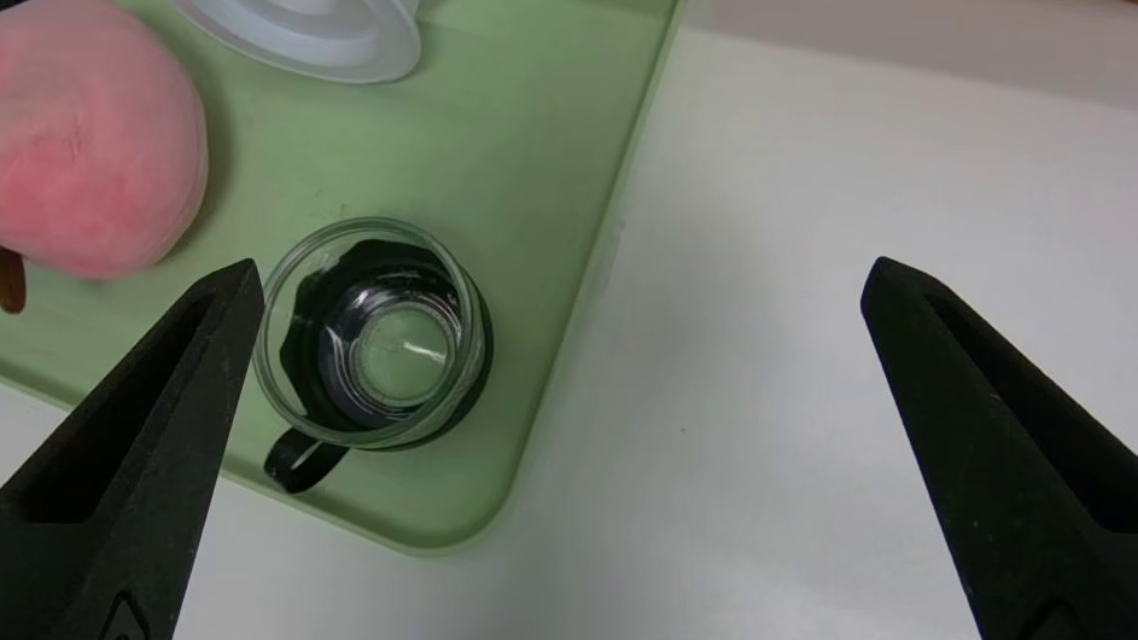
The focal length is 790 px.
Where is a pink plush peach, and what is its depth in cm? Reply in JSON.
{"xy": [33, 123], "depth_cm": 25.8}
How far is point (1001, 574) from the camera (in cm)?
8.4
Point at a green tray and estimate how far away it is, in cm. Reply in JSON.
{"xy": [478, 151], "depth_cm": 31.4}
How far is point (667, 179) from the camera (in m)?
0.298
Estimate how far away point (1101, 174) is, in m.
0.266
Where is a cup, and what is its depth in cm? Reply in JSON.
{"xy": [375, 326], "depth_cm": 30.5}
